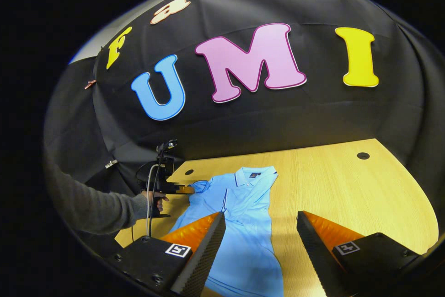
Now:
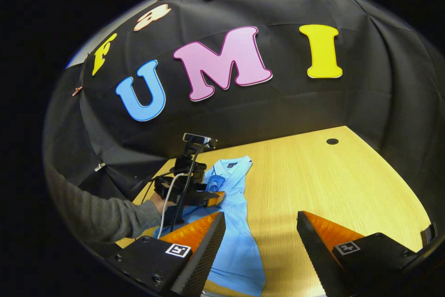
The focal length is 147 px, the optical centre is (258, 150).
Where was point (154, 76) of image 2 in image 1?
[173, 72]
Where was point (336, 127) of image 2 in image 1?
[366, 140]
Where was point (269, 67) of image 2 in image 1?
[302, 70]
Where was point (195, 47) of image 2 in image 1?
[220, 43]
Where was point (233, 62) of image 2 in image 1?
[263, 61]
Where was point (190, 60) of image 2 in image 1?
[214, 56]
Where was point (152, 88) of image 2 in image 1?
[171, 85]
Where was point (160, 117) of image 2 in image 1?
[178, 117]
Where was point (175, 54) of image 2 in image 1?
[198, 49]
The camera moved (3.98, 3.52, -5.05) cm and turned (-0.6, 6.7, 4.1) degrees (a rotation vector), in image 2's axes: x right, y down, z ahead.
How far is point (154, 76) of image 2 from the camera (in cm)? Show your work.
Match in image 1: (173, 72)
Lens distortion: too large to triangulate
Depth by eye ≈ 45.6 cm
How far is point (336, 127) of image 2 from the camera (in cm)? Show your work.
Match in image 1: (366, 140)
Lens distortion: too large to triangulate
Depth by eye ≈ 67.1 cm
